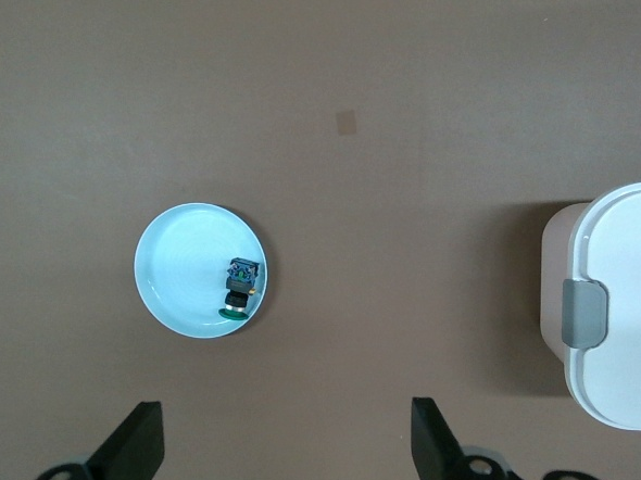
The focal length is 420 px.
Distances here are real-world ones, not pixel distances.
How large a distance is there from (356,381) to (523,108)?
16.20 inches

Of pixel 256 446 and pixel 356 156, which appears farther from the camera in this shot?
pixel 256 446

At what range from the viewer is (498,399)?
1.827 feet

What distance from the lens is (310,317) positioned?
0.571 meters

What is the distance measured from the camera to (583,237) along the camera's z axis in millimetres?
383

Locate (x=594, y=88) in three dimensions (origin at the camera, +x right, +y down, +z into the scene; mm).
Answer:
(330, -182, 509)

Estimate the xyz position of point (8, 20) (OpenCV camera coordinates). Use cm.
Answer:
(-42.4, -29.8, 57.0)

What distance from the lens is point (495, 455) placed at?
56.4 centimetres

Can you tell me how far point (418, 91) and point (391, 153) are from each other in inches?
3.24

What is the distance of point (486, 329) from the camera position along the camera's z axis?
0.550 metres

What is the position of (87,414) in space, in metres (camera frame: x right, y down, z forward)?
(-0.350, 0.262, 0.618)

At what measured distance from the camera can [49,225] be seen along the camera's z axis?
0.594 m

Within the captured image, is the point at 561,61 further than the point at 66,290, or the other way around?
the point at 66,290

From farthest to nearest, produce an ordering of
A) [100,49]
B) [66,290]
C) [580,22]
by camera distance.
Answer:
[66,290] → [100,49] → [580,22]

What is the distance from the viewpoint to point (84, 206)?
586 mm

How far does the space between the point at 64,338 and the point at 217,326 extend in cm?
24.1

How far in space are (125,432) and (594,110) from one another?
590 millimetres

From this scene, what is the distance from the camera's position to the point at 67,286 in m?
0.601

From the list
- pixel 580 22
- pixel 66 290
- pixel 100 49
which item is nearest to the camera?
pixel 580 22

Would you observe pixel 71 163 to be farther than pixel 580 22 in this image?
Yes

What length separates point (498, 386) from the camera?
0.555 metres

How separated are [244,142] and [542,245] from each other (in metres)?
0.398

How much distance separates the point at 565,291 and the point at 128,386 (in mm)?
579
